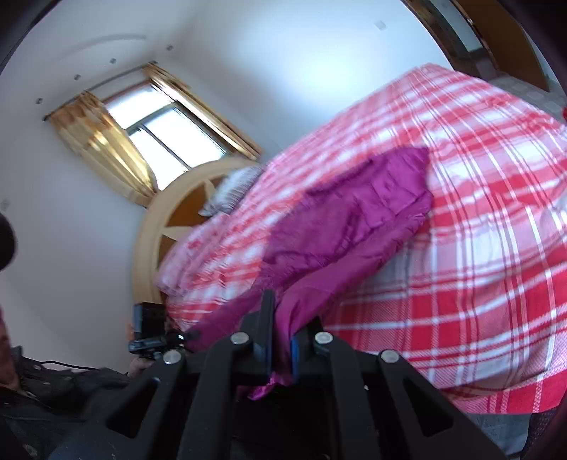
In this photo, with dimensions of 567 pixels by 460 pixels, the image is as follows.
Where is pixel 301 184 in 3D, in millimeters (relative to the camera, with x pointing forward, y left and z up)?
(813, -92, 217)

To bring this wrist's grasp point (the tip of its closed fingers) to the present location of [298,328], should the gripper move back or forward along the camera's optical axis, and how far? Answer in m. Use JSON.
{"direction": "back", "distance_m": 0.040}

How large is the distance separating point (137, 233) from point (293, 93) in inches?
85.37

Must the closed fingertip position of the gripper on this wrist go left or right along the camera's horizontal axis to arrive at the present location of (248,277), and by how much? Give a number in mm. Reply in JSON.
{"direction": "left", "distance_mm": 83}

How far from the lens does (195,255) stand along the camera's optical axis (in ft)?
3.74

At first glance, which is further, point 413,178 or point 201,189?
point 201,189

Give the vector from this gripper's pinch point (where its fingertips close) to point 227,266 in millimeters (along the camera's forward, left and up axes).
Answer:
(674, 191, -62)

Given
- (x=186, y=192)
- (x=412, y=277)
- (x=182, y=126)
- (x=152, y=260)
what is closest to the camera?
(x=412, y=277)

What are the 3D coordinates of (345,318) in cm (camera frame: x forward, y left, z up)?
(26.2, -8.9, -10.3)

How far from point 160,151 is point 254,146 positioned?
1006 millimetres

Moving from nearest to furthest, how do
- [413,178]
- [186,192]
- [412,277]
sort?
[412,277] → [413,178] → [186,192]

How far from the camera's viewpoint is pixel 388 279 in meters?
0.25

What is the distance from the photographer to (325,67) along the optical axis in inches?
67.31

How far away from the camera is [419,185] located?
291mm

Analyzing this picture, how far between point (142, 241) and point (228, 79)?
7.134 ft

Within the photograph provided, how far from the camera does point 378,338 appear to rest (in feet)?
0.67

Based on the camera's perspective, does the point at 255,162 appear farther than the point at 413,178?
Yes

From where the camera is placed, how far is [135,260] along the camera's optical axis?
132.2 centimetres

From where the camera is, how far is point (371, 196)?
1.213 ft

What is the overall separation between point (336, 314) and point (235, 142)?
7.335 feet

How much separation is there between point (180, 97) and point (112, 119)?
842 mm

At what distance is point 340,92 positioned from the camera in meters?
1.88

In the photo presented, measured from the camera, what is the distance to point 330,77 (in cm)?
178.9

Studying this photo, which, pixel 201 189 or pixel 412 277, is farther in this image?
pixel 201 189

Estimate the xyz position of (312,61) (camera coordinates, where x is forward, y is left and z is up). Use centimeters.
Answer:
(169.3, -37.7, 191.0)

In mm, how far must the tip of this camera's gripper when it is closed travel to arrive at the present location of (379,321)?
160

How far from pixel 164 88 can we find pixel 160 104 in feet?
0.68
